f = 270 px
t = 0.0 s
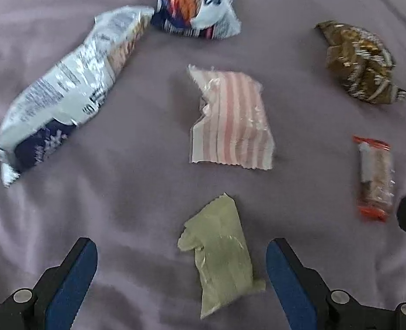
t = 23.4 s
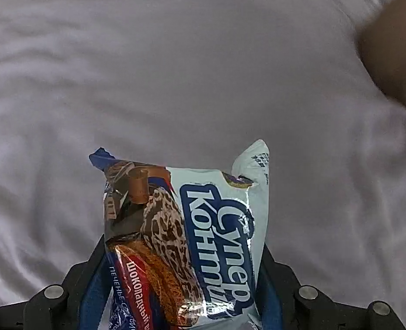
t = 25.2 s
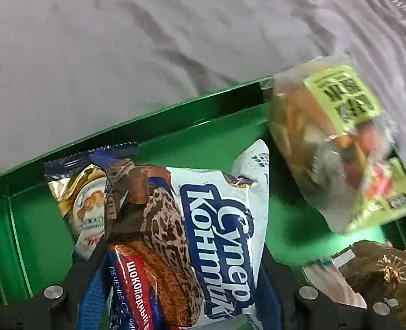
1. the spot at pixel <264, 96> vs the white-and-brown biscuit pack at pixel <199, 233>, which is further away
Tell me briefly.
I think the spot at pixel <264, 96>.
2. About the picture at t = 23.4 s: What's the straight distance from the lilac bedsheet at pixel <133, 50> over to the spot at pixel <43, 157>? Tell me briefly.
12.9 cm
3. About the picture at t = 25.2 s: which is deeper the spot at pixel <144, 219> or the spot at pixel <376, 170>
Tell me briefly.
I'd go with the spot at pixel <376, 170>.
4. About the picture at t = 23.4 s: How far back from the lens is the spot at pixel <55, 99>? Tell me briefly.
21.4 cm, roughly.
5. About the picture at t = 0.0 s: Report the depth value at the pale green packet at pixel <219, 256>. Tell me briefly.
Maybe 11.6 cm.
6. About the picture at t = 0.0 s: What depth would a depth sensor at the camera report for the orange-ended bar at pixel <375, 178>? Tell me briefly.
The depth is 15.8 cm.
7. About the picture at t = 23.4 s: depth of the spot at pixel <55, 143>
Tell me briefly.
It's about 20.1 cm away.
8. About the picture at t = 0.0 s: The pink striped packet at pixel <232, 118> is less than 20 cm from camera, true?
Yes
